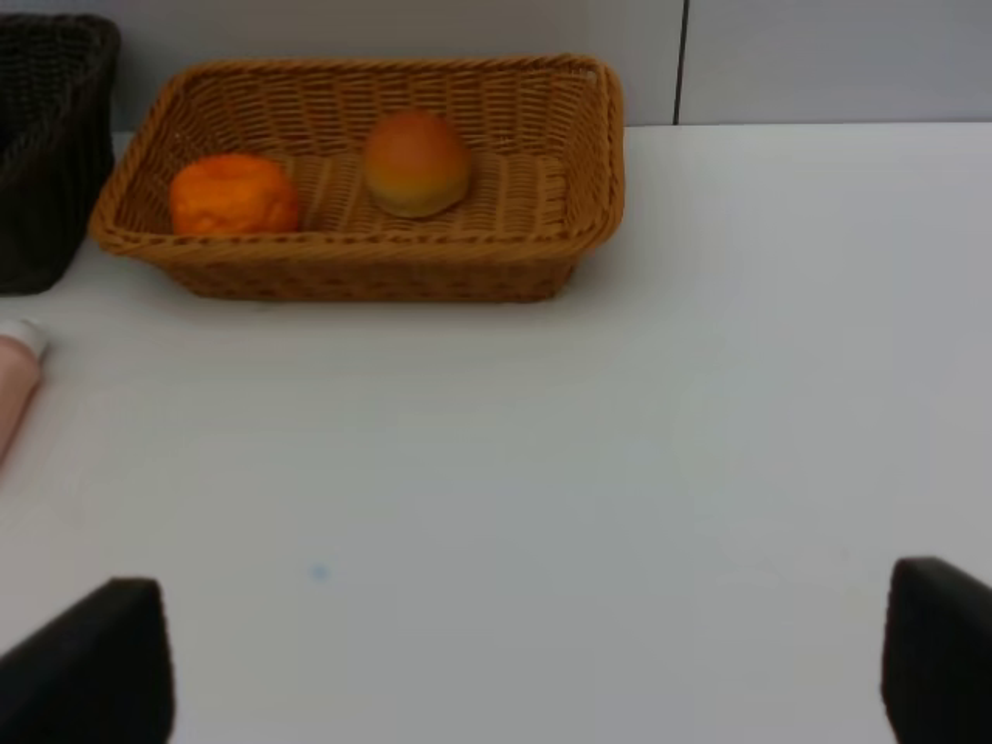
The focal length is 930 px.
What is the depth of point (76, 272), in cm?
58.9
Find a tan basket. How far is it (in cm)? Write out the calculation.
Position in the image: (357, 270)
Opposite edges: (106, 186), (624, 176)
Size in the image = √((624 − 106)² + (186 − 176)²) = 518 px
Actual size ≈ 29.0 cm
Distance from the camera = focal length × actual size / size in the image = 930 × 29.0 / 518 = 52.1 cm
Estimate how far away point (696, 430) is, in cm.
47.1
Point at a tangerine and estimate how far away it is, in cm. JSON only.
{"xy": [233, 194], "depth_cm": 51.6}
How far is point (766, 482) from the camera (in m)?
0.446
